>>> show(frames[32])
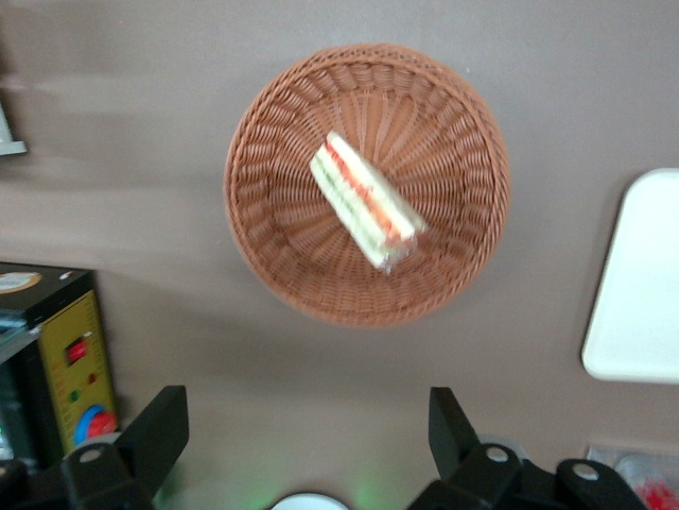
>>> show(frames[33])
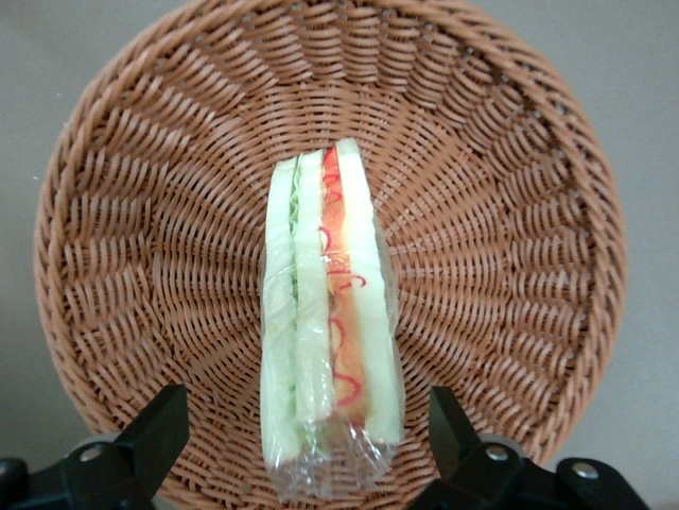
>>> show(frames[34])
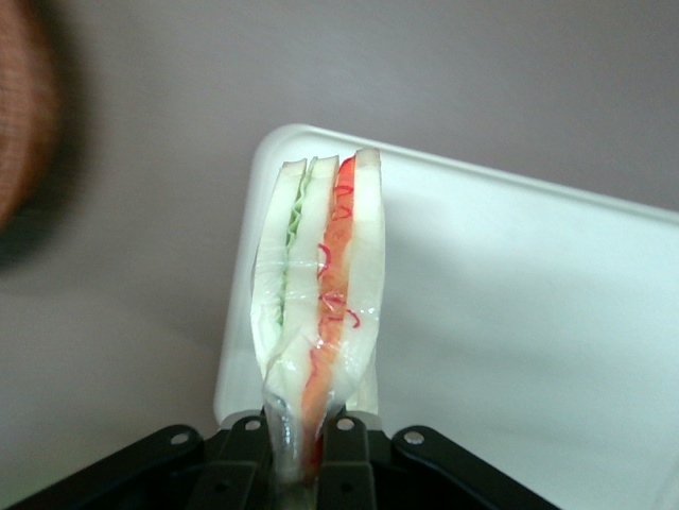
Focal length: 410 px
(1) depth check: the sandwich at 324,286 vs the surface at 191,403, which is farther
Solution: The surface at 191,403.
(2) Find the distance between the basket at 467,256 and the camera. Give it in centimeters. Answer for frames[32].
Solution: Around 45.0 centimetres.
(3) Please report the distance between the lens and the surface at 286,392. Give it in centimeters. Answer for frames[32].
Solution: Around 58.7 centimetres.
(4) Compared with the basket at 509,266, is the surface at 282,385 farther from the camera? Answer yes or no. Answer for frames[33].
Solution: No.
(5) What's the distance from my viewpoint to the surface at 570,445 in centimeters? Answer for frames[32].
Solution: Around 58.6 centimetres.
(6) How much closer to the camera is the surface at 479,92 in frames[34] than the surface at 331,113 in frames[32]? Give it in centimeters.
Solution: 16.3 centimetres.
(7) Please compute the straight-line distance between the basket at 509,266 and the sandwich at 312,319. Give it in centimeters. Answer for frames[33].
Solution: Around 14.3 centimetres.
